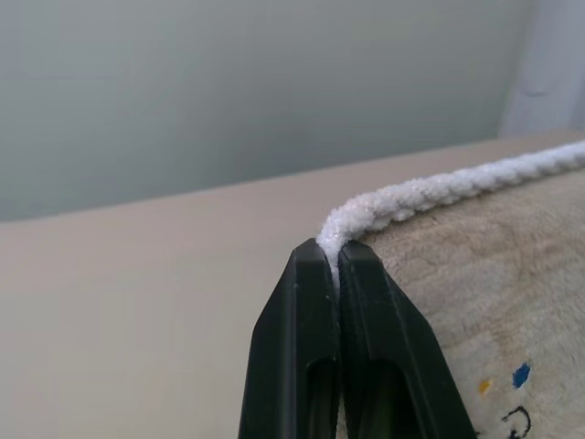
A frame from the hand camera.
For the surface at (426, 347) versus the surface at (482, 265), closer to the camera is the surface at (426, 347).
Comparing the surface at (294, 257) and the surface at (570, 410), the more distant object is the surface at (570, 410).
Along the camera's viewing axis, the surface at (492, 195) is 11.7 centimetres out.
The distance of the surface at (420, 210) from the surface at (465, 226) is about 1.6 centimetres.
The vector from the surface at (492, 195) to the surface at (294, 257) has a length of 7.4 centimetres.
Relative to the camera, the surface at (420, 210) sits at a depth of 10.5 centimetres.
